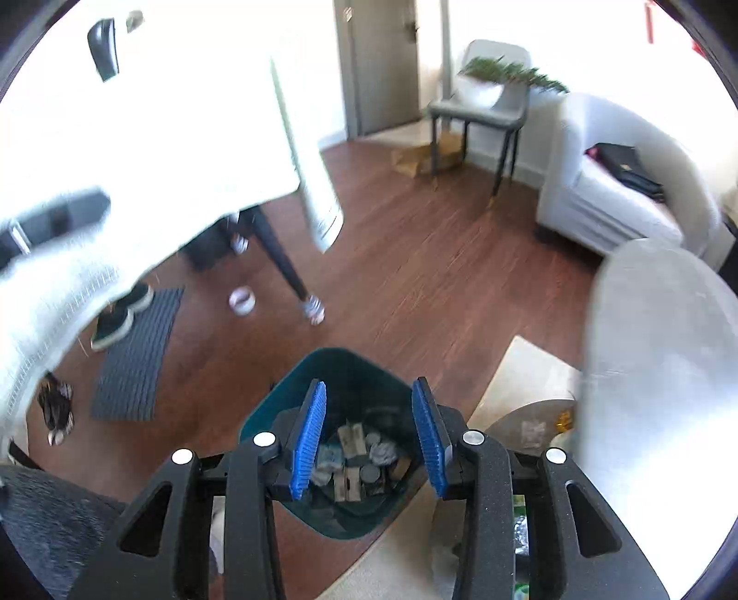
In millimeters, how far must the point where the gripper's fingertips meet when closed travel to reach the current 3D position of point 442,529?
400

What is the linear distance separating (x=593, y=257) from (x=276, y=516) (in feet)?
4.583

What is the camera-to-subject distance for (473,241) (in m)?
0.986

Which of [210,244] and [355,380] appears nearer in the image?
[355,380]

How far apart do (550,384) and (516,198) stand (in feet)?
3.270

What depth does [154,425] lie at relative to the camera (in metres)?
0.604

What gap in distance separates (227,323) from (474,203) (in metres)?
1.127

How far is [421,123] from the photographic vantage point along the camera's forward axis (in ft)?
7.149

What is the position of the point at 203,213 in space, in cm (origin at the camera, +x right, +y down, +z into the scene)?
(-24.8, -14.7, 35.6)

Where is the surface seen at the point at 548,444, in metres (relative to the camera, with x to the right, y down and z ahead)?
(0.331, 0.244, 0.400)

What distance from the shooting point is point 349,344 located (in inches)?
29.31

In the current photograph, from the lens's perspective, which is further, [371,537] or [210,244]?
[210,244]

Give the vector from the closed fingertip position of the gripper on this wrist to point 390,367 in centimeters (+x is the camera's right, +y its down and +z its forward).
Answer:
(5.4, 10.2, 56.2)

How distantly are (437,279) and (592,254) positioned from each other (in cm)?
75.1

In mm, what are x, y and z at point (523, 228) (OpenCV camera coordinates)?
(653, -348, 1030)

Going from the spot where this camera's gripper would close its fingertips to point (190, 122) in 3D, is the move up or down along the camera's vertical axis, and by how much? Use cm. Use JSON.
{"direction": "up", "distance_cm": 29.1}

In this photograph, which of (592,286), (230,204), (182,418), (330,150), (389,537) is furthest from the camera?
(330,150)

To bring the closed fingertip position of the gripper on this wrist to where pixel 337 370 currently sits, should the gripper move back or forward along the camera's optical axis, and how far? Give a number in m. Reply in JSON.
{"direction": "forward", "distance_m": 0.314}

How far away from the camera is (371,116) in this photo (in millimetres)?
1898

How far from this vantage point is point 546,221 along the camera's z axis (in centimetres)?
85.2

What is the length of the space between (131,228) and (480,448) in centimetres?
42.8

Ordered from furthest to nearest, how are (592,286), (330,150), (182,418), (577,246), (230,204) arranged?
(330,150)
(577,246)
(592,286)
(182,418)
(230,204)

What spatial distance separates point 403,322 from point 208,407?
588mm

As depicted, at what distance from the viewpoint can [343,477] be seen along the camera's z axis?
1.653 ft

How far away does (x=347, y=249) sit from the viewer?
99.7 centimetres

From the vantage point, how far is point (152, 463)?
1.740ft

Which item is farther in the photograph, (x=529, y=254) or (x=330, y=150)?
(x=330, y=150)
